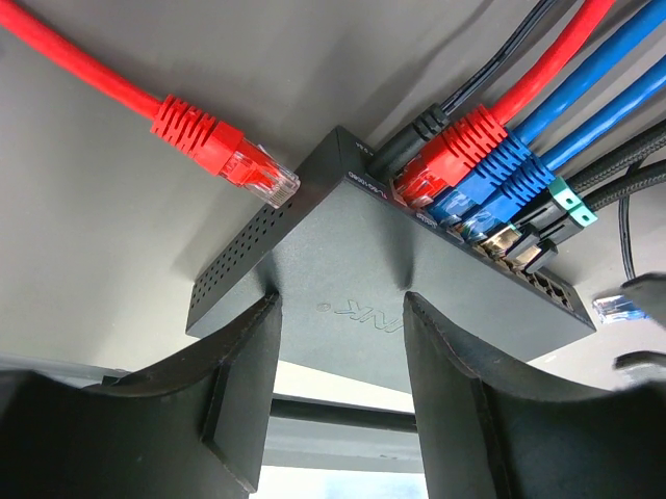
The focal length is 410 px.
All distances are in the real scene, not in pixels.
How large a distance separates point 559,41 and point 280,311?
0.380 ft

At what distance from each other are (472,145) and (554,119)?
0.027 m

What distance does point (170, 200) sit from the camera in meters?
0.141

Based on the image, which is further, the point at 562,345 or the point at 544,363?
the point at 544,363

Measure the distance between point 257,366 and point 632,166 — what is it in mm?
138

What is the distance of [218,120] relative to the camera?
11.9 cm

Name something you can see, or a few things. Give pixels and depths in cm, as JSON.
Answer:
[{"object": "black power plug", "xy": [401, 146], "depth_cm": 11.5}, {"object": "loose red plug", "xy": [234, 161], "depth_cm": 11.6}, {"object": "seated red plug", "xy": [447, 156], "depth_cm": 11.6}, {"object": "loose blue plug", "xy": [619, 307], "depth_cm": 21.4}]

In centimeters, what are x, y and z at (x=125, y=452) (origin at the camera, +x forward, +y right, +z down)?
(5.1, -2.7, 2.6)

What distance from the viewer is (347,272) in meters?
0.141

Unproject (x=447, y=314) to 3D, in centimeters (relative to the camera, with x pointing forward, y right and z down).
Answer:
(16.9, 4.6, 2.7)

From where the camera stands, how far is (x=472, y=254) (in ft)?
0.461

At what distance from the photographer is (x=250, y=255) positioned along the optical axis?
14.0 centimetres

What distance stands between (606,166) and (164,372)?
0.476 ft

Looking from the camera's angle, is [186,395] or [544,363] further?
[544,363]

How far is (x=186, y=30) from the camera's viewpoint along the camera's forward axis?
100 mm

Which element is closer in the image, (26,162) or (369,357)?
(26,162)

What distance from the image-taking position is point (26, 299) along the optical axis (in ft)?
0.581

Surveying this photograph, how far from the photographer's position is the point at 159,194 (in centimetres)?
13.9
